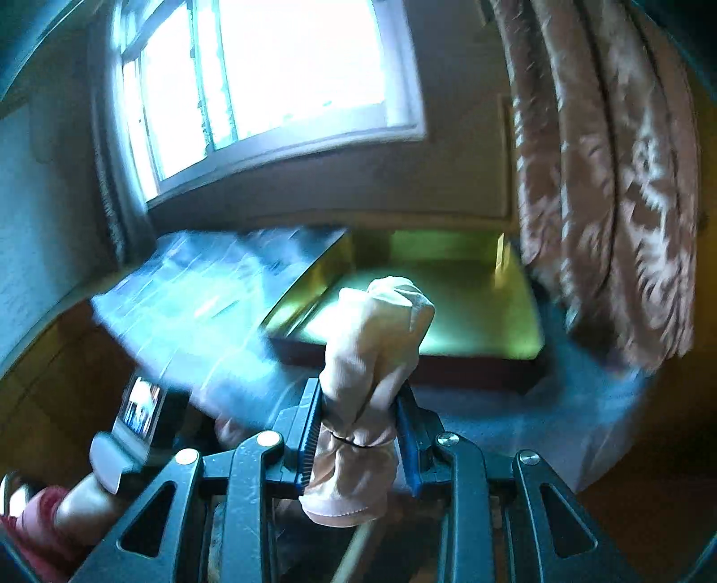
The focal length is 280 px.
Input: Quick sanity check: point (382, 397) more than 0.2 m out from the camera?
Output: No
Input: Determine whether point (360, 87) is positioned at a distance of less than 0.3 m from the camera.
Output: No
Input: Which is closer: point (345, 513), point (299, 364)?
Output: point (345, 513)
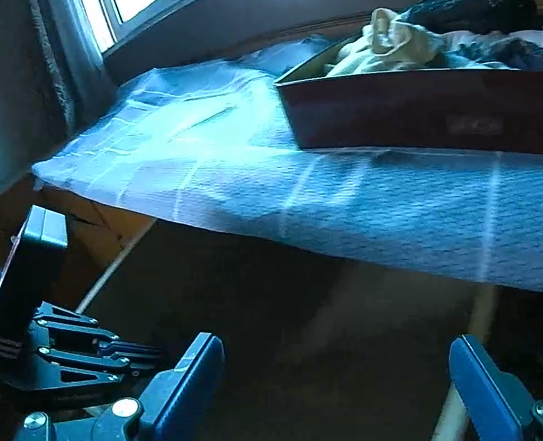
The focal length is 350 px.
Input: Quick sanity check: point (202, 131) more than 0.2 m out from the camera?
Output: Yes
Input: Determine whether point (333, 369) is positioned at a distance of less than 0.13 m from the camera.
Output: No
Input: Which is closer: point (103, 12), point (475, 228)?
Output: point (475, 228)
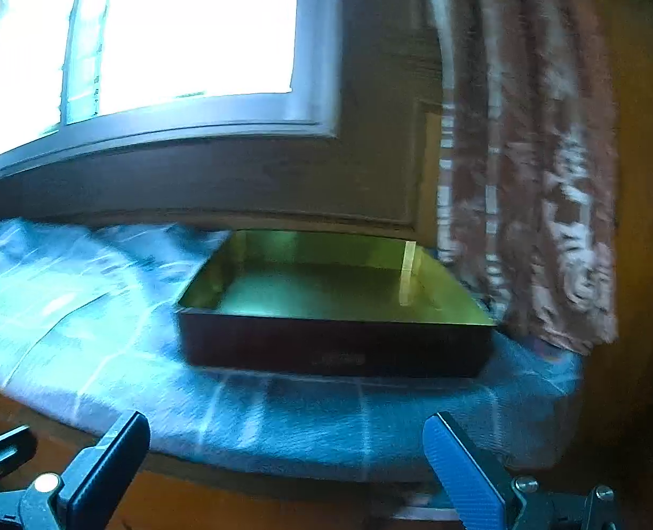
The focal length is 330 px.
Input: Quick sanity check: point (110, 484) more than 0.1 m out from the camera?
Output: No
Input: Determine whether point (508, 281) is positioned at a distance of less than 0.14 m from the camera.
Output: No
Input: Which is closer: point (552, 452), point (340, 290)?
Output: point (552, 452)
